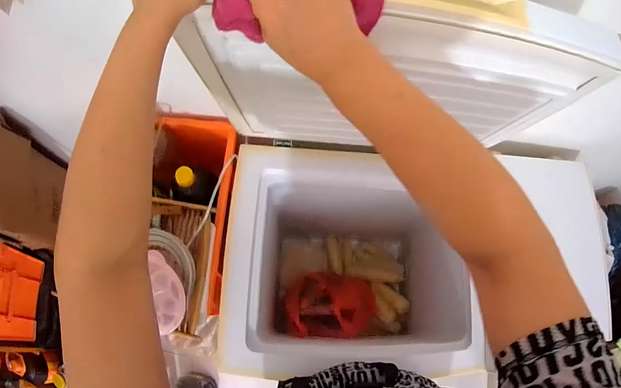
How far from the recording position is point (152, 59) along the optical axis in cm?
24.5

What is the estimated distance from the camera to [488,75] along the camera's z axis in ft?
1.160

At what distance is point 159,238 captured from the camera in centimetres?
59.4

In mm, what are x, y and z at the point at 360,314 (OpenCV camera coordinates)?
(137, 356, 966)

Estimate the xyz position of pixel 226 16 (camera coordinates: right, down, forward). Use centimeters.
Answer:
(-8.0, -15.5, 27.2)

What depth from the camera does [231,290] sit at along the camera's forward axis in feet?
2.271

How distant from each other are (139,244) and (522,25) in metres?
0.410

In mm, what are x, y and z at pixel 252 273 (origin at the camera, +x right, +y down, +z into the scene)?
(-124, 169, 713)

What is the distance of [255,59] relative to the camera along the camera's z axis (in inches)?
14.95

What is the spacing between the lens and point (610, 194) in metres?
1.051

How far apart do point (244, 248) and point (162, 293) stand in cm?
21.0

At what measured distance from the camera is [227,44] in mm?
354

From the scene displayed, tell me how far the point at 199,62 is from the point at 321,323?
0.744 metres

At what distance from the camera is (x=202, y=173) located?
759 mm

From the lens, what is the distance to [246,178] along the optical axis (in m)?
0.782

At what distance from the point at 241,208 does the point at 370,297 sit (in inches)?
20.80
